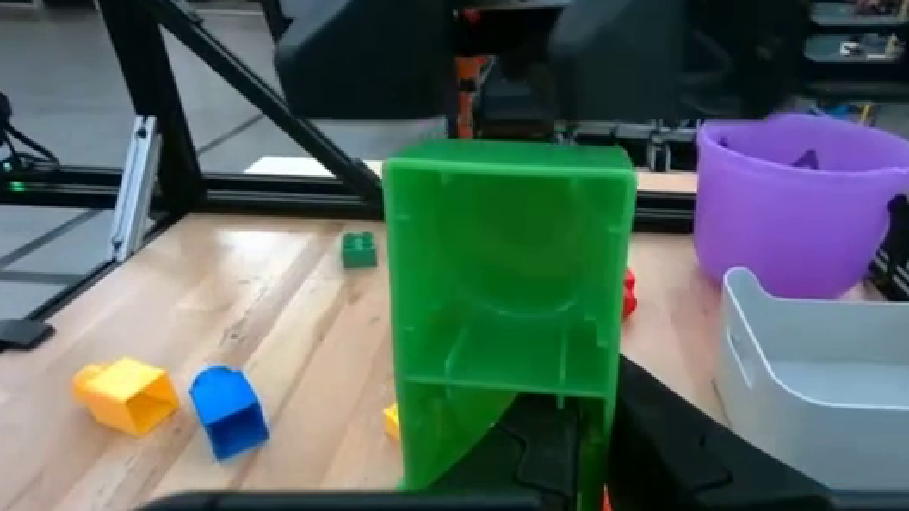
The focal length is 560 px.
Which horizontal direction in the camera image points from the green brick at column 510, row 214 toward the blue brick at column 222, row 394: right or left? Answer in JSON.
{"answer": "left"}
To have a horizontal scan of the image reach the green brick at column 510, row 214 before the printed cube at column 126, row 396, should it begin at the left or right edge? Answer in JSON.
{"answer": "right"}
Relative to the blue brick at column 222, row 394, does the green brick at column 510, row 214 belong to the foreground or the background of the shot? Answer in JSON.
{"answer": "the foreground"}
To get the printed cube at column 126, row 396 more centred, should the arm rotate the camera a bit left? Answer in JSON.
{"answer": "yes"}
